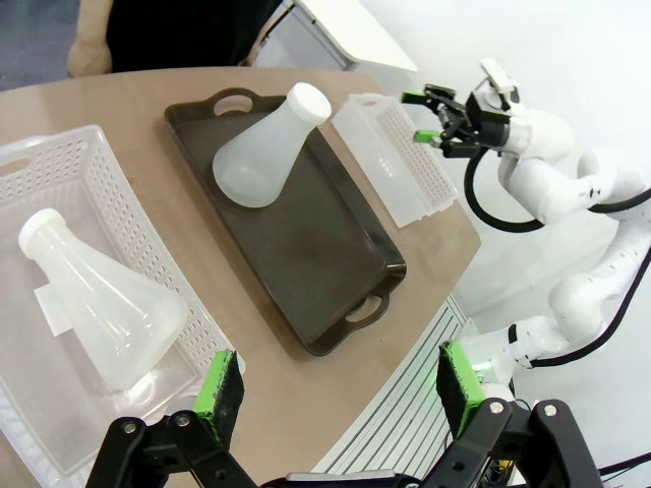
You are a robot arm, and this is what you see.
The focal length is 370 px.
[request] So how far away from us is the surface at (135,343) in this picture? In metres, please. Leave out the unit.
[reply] 0.250
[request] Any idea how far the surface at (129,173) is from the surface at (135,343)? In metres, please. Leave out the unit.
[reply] 0.239
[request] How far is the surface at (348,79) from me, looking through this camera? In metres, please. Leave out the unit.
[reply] 0.893
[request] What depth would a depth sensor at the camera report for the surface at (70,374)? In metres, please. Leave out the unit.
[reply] 0.268
